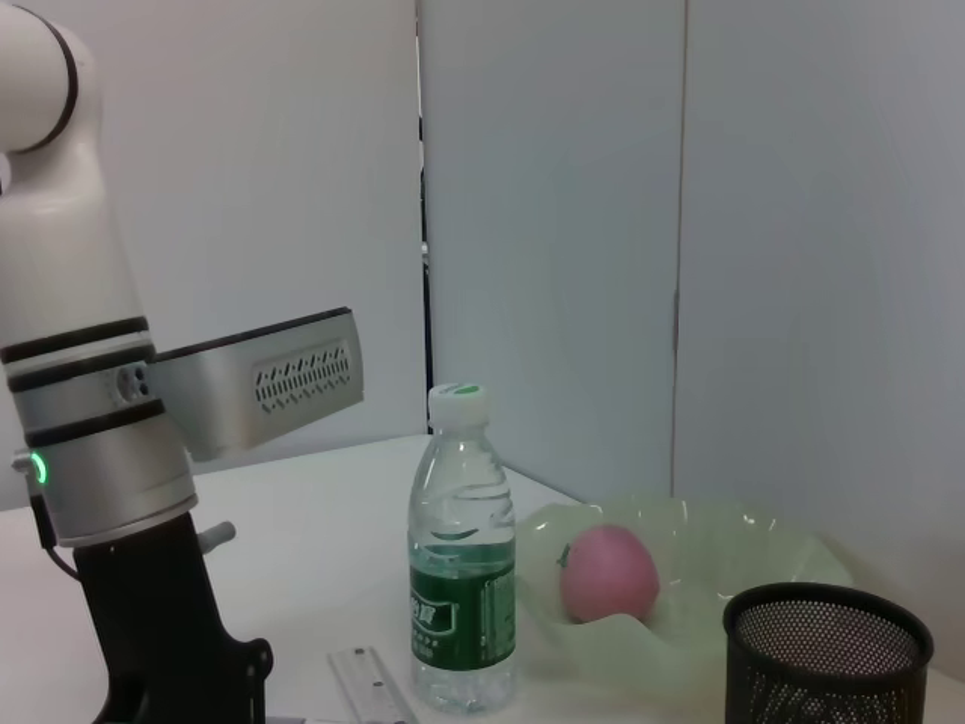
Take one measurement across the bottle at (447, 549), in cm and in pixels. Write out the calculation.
True size ≈ 5.8 cm
Edges: (409, 549), (514, 549)
Apparent size = 514 - 409 = 105 px
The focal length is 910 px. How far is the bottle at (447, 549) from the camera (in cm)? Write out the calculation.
Distance = focal length * true size / apparent size = 910 * 5.8 / 105 = 50.3 cm
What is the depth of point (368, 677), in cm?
54.5
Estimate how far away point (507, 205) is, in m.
0.866
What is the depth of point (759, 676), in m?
0.370
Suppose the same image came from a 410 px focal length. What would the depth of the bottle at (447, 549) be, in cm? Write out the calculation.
Distance = focal length * true size / apparent size = 410 * 5.8 / 105 = 22.6 cm
